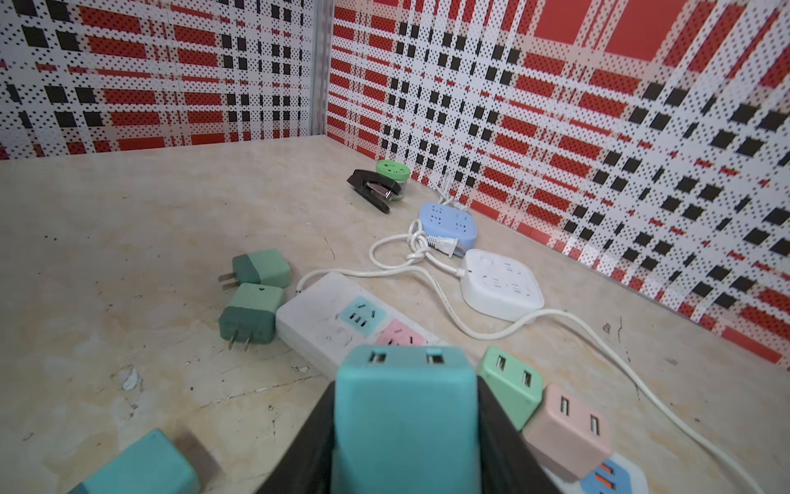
Input: In the real world, how wide is the small white socket block at (500, 289), in mm? Return JSON.
Output: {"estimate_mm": 101}
Input: Estimate the real-world distance between the teal plug at (514, 381) and the blue socket block at (407, 446). I need it in mm. Return JSON.
Output: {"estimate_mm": 138}
Input: Which has the lower depth value, the blue socket block at (407, 446) or the teal plug at (514, 381)? Return JSON.
Output: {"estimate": "blue socket block"}
